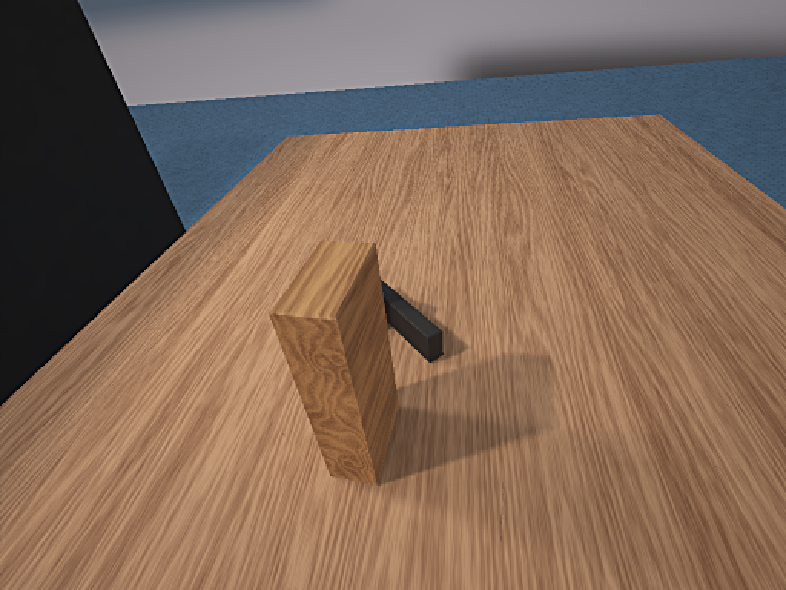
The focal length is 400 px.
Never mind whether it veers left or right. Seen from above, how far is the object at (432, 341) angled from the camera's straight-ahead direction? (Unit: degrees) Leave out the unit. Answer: 29
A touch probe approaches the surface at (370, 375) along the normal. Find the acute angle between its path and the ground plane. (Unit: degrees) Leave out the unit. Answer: 0
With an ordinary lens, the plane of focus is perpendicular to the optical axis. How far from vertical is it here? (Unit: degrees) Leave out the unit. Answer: 38
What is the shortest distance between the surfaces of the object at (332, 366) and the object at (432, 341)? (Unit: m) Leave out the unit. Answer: 0.037
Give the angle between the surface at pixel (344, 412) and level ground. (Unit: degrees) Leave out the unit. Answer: 90
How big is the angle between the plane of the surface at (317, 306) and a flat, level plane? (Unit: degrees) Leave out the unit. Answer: 1
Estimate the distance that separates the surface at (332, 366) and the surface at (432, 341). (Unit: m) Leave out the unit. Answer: 0.110
